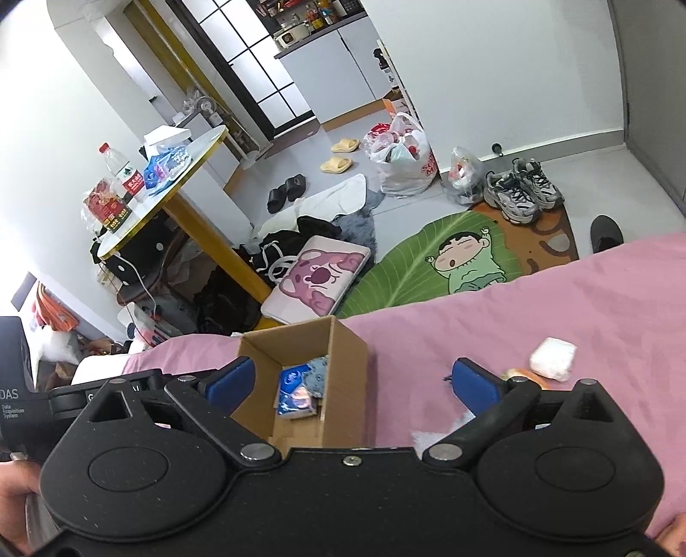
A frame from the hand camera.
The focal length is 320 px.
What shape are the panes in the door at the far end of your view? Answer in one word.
Rectangular
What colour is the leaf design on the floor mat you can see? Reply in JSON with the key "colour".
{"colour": "green"}
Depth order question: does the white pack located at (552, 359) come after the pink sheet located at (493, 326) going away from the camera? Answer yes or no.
no
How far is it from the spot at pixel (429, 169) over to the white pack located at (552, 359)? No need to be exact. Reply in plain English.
Roughly 1.1 m in a straight line.
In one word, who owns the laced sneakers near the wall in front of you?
Unknown
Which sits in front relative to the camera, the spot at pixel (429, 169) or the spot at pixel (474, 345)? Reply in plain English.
The spot at pixel (474, 345) is closest.
